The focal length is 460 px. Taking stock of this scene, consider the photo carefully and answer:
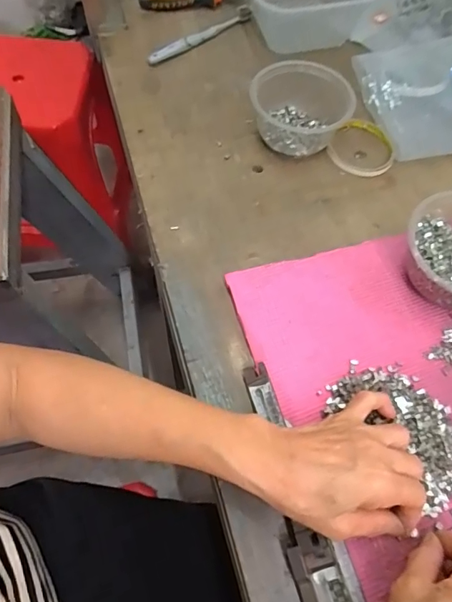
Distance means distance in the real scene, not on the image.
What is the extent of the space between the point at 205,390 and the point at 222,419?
0.242ft

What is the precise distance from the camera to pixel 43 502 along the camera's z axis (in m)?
0.538

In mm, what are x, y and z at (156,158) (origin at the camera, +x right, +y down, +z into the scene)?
(-80, -164, 526)

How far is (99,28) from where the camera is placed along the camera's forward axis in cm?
61.3

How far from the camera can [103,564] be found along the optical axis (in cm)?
53.4

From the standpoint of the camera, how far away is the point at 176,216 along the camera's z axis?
0.491 metres

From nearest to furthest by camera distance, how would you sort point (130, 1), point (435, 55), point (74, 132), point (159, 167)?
point (159, 167), point (435, 55), point (130, 1), point (74, 132)

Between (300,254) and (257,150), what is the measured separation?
0.508 ft

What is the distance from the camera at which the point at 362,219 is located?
0.501 metres

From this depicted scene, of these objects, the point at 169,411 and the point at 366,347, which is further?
the point at 366,347

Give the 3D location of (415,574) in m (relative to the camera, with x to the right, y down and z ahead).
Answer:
(0.125, 0.180, 0.306)

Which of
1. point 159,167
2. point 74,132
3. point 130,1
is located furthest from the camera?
point 74,132

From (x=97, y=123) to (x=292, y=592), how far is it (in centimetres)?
122.0

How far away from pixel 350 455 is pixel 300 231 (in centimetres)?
25.0

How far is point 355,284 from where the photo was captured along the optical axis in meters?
0.452

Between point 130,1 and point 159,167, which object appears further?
point 130,1

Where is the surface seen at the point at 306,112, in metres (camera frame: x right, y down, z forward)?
(0.100, -0.233, 0.561)

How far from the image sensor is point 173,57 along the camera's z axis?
1.966 feet

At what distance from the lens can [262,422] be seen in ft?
1.115

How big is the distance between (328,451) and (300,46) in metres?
0.552

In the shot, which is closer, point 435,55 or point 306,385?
point 306,385

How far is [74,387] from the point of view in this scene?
33.8 cm

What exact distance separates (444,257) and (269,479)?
0.255 m
